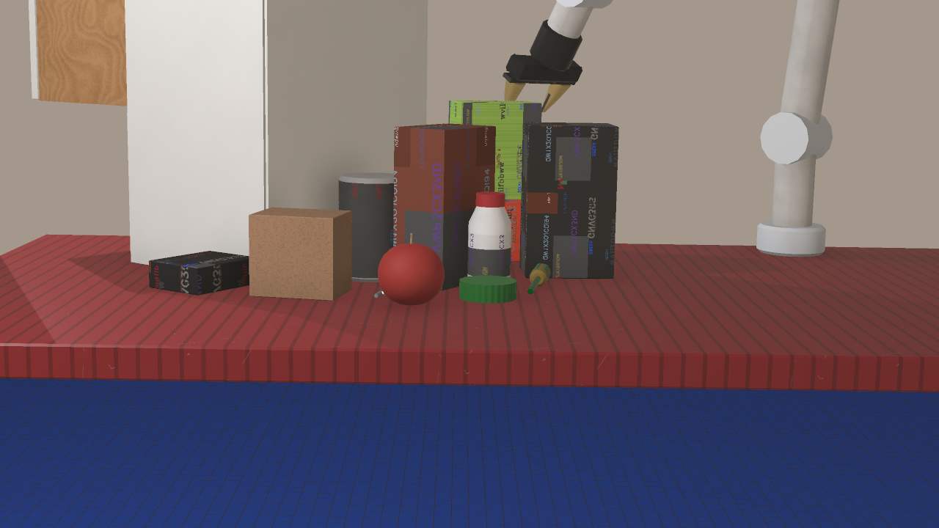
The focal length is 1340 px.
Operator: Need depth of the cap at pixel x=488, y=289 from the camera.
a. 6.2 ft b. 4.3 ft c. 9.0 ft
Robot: b. 4.3 ft
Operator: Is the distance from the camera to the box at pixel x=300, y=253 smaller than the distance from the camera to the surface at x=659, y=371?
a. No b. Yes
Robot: a. No
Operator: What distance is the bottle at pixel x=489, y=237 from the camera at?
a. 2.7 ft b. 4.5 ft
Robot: b. 4.5 ft
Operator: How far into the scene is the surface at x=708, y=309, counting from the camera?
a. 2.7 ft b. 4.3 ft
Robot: b. 4.3 ft
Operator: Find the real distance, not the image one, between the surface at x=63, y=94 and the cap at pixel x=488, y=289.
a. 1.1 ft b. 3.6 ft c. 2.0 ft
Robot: c. 2.0 ft
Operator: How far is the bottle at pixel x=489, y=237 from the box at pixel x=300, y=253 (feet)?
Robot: 0.6 ft.
